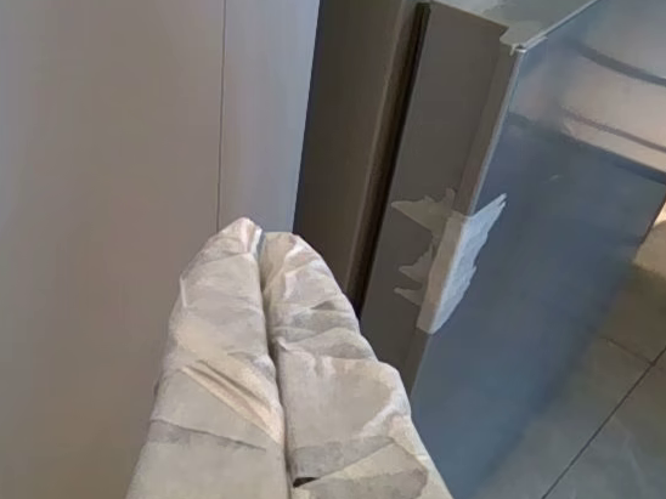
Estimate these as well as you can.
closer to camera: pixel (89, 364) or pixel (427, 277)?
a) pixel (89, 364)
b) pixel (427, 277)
a
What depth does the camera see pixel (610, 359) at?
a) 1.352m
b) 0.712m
a
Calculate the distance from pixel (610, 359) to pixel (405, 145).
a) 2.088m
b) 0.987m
b
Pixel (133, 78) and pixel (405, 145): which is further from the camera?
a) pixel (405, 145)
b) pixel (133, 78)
a
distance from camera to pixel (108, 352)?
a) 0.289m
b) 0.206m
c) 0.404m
c
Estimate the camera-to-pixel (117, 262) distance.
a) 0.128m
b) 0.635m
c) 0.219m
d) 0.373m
d
